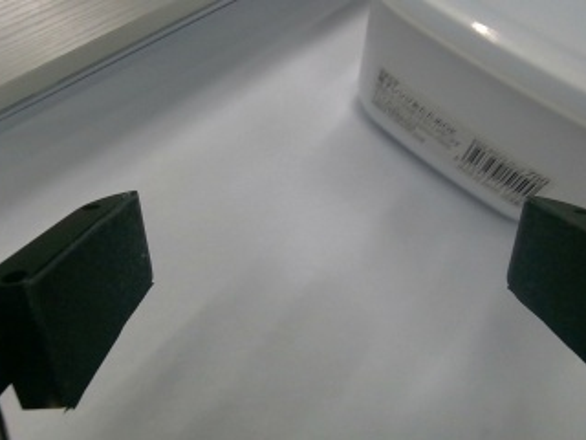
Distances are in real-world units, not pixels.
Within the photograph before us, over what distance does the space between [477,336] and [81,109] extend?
0.591 ft

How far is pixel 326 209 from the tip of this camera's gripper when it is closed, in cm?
4.2

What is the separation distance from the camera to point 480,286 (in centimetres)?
14.0

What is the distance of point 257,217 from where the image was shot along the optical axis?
150 mm

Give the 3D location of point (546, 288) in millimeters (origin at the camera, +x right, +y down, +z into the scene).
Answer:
(55, 15, 84)

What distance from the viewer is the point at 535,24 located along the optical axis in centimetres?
10.4

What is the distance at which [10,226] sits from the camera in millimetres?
145

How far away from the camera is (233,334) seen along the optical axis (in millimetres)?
129

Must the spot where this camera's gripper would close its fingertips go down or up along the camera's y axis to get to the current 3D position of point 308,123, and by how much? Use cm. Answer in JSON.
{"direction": "up", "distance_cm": 4.4}

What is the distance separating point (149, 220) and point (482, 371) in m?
0.126

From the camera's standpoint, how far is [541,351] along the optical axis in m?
0.129

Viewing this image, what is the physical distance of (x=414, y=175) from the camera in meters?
0.162

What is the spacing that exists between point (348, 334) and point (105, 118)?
0.438 feet

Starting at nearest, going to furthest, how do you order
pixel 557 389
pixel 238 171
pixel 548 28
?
1. pixel 548 28
2. pixel 557 389
3. pixel 238 171

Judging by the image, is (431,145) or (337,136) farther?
(337,136)

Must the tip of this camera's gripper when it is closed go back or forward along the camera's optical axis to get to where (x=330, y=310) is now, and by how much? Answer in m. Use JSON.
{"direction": "forward", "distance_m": 0.022}

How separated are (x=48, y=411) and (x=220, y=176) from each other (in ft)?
0.307

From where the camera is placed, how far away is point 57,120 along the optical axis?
0.169 m

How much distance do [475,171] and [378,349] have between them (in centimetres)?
7.1

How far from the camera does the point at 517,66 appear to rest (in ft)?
0.337

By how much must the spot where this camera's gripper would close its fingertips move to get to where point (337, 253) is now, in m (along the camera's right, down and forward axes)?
(0.004, 0.010, 0.032)

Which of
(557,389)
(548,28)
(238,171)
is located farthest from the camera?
(238,171)

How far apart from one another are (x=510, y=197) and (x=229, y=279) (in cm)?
10.3

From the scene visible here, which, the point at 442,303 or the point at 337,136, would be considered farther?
the point at 337,136

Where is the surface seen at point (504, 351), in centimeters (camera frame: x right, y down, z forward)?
(7.0, 4.3, 12.9)

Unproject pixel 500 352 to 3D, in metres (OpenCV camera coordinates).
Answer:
(0.068, 0.044, 0.129)
